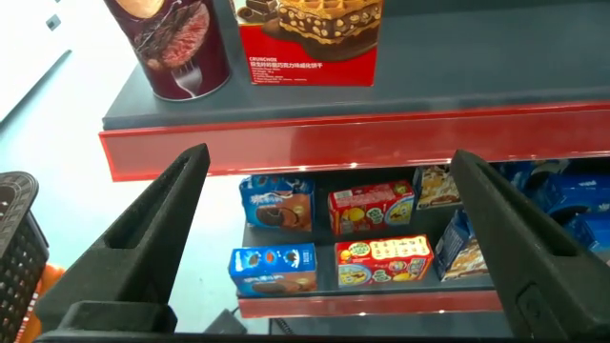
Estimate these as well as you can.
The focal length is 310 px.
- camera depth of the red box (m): 0.519
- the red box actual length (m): 0.141
